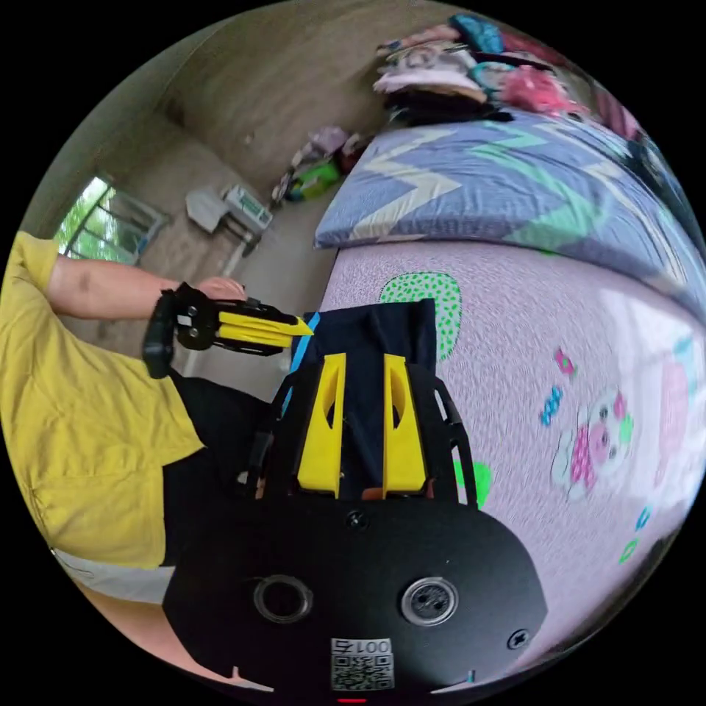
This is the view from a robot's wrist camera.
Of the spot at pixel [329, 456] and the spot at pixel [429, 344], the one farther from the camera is the spot at pixel [429, 344].
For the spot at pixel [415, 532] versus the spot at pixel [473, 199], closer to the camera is the spot at pixel [415, 532].
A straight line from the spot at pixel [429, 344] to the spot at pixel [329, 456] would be 33.7 cm long.
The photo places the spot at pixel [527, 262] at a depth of 30.9 cm.
